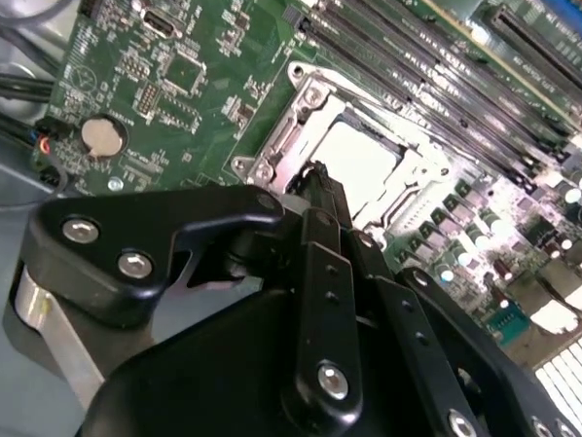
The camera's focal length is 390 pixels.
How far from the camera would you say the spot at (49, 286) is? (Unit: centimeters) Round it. It's 7 centimeters away.
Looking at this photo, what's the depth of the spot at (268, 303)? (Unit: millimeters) 86 millimeters, roughly.
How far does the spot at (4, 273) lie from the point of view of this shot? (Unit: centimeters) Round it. It's 16 centimeters away.
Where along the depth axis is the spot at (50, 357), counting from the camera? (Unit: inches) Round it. That's 3 inches.
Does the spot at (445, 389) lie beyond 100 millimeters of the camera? No.
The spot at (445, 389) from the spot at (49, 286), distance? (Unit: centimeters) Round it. My estimate is 8 centimeters.
